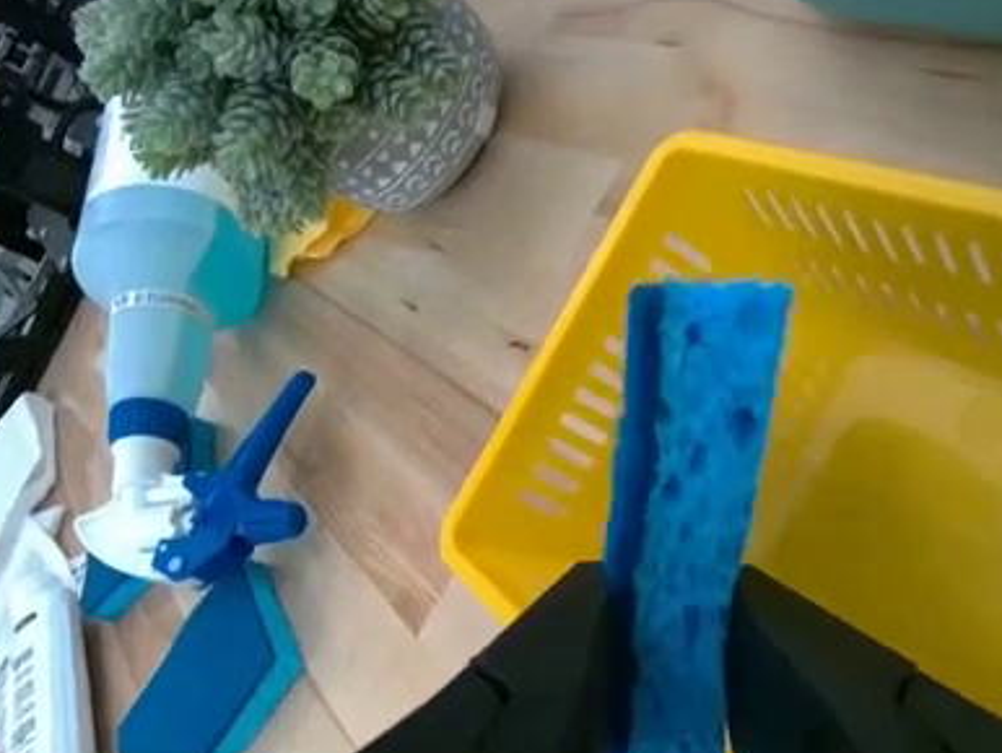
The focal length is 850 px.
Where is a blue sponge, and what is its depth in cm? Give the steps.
Location: (704, 328)
Endpoints: (608, 535), (741, 554)
Apparent span = sqrt((741 - 608)**2 + (554 - 535)**2) = 134 px
Real span ~ 1.5 cm
Distance from the camera = focal length * real span / apparent span = 850 * 1.5 / 134 = 9.5 cm
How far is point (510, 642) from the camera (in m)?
0.081
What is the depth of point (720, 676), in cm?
9.4
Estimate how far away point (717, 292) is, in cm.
9.1
